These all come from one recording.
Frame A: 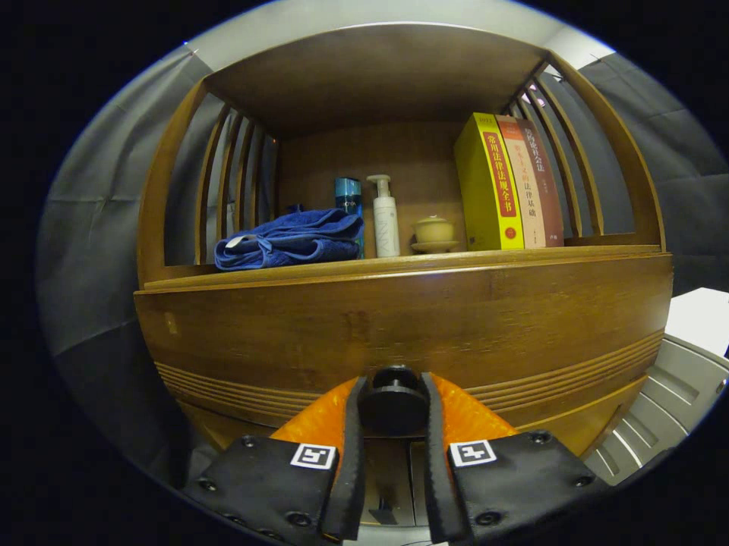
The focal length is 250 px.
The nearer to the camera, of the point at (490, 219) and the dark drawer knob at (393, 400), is the dark drawer knob at (393, 400).
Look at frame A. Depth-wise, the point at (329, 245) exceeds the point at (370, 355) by 151 mm.
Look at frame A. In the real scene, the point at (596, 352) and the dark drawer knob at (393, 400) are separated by 165 mm, point to point.
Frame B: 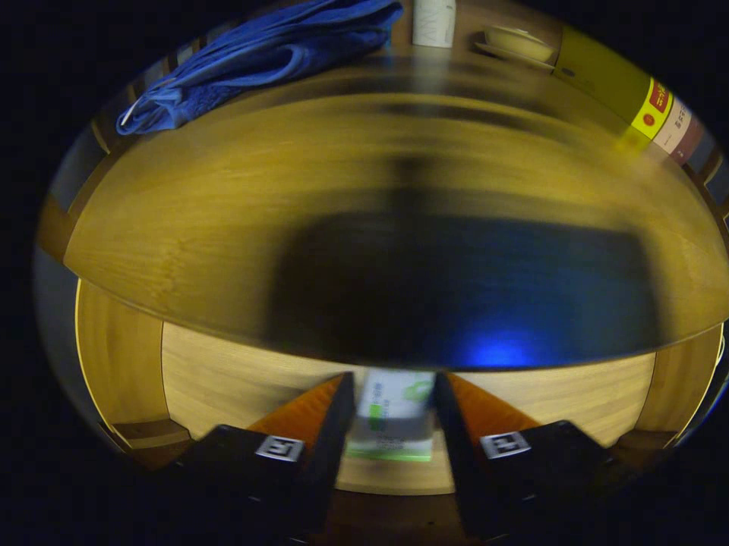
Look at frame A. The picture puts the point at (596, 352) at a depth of 119 mm.
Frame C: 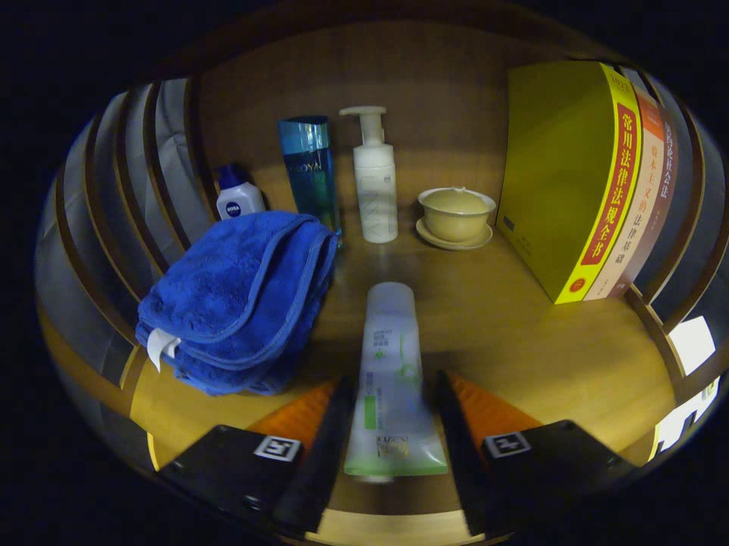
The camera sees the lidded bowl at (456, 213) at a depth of 253 mm.
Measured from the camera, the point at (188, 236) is 298 mm away.
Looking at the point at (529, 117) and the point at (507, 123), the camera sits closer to the point at (529, 117).
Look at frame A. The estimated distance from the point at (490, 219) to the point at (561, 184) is 155 mm.
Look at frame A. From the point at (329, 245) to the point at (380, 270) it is 162 mm.
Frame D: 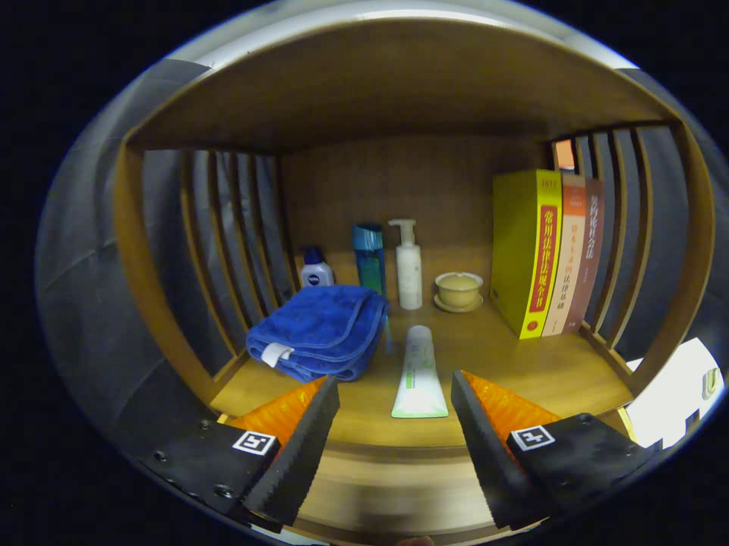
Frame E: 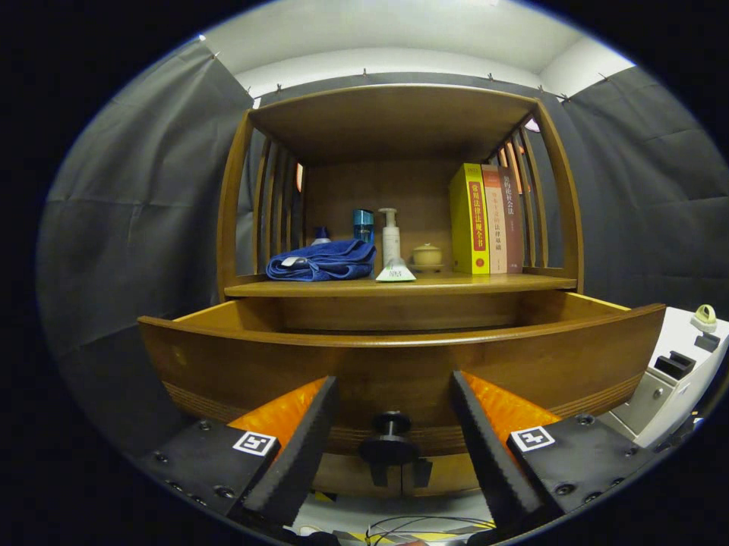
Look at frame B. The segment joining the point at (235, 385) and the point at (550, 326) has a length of 214 mm.
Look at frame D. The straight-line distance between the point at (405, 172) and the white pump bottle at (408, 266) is 223 mm.
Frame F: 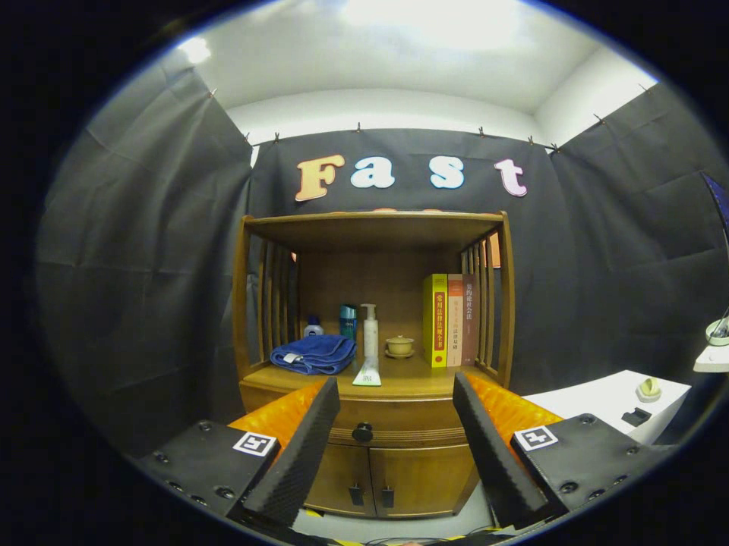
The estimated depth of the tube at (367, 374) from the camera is 542 mm.
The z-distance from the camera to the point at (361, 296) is 839 mm.
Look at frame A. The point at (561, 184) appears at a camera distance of 290 mm.
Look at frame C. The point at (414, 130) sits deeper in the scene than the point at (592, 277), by 91 mm.
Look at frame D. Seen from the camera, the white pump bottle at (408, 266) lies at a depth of 488 mm.
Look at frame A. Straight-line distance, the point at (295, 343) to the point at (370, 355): 49 mm.
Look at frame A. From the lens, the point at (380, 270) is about 146 mm away.
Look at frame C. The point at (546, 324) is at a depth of 175 mm.
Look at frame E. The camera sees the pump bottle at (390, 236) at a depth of 631 mm.
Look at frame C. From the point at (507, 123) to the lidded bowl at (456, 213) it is 169 mm.
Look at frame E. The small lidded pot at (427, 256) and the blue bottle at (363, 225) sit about 186 mm from each other.
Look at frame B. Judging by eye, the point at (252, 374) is 153 mm from the camera.
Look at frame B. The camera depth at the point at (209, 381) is 157 mm.
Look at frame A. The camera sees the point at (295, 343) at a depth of 150 mm.
